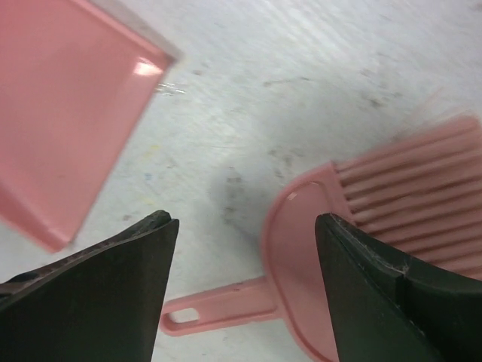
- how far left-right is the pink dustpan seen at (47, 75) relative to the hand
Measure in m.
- Left: 0.114 m.
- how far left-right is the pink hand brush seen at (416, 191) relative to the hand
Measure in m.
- Right: 0.080 m.
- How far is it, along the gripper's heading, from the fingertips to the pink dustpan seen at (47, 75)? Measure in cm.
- Around 8.5 cm.
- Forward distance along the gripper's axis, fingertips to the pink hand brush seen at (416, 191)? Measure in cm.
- Around 1.1 cm.
